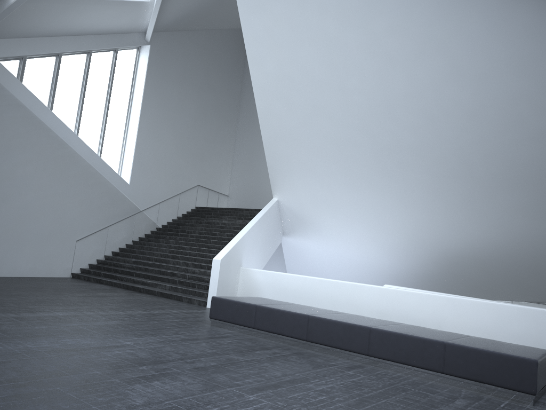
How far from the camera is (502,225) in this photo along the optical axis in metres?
11.7

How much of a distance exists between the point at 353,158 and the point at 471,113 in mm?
4011

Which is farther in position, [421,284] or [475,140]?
[421,284]

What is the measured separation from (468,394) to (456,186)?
677 centimetres

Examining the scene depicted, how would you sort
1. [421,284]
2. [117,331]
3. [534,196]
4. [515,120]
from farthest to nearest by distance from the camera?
1. [421,284]
2. [534,196]
3. [515,120]
4. [117,331]

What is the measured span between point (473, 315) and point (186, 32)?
17.8 m

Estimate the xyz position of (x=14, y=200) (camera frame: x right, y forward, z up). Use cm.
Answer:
(-772, 1412, 14)

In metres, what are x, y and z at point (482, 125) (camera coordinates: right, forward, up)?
(4.53, 10.23, 1.71)

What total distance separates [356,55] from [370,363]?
7.10 meters

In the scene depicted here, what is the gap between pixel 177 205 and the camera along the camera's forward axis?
22211mm

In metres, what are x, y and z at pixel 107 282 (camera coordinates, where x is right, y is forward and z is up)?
(-5.27, 15.04, -2.45)

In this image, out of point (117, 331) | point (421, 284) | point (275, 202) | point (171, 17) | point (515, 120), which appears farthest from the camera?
point (171, 17)

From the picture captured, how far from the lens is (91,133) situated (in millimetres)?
17652

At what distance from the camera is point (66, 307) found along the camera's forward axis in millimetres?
9540

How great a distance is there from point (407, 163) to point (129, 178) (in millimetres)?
11339

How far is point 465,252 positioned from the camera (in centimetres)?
1327

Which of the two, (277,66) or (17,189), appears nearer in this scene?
(277,66)

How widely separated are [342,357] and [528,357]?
2674mm

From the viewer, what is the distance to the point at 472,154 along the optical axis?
35.8 ft

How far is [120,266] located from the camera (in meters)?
16.6

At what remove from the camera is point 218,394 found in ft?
16.0

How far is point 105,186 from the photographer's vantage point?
17644 millimetres
